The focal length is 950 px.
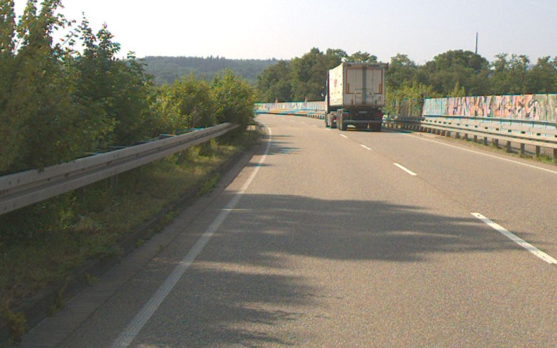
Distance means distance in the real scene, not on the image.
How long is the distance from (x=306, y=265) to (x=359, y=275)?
0.78m

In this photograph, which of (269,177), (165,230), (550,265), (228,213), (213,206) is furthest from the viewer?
(269,177)

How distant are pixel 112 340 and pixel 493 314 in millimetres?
2815

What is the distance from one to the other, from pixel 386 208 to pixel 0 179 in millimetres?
7746

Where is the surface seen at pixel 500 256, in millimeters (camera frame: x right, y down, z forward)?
(2336, 826, 9922)

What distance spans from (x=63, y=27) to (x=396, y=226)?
18.4 ft

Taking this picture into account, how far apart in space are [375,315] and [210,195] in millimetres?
9544

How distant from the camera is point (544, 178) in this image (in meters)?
20.8

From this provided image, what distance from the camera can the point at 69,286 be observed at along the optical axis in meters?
7.46

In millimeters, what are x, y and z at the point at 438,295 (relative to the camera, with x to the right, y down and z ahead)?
(1324, 960, 7862)

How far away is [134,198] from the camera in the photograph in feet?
44.0

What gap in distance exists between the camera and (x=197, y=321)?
7003 mm

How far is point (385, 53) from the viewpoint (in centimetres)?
5341

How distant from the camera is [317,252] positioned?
1017 cm

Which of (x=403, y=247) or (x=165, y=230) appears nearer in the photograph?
(x=403, y=247)

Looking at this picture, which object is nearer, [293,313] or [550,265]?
[293,313]

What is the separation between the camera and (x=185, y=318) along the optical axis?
706 centimetres

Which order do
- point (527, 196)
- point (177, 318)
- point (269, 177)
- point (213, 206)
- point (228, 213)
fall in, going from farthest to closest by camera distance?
point (269, 177) > point (527, 196) > point (213, 206) > point (228, 213) > point (177, 318)

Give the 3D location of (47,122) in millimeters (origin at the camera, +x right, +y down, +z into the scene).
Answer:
(-2027, -439, 8509)

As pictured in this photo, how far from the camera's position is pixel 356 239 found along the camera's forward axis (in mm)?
11156

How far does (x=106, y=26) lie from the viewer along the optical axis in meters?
14.7

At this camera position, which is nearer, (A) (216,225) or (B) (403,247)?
(B) (403,247)

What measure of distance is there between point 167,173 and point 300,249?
7.70 m
